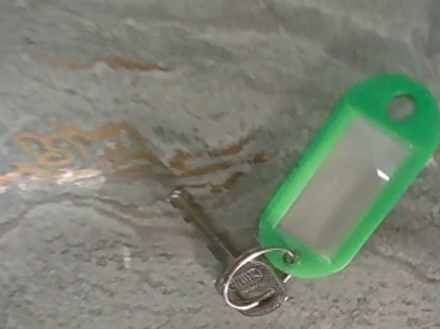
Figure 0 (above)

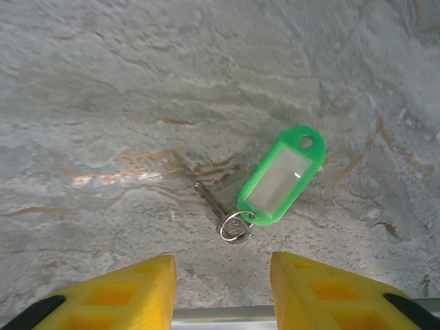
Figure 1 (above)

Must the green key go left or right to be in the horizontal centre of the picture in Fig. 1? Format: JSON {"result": "left"}
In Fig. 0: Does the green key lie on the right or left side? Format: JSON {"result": "right"}
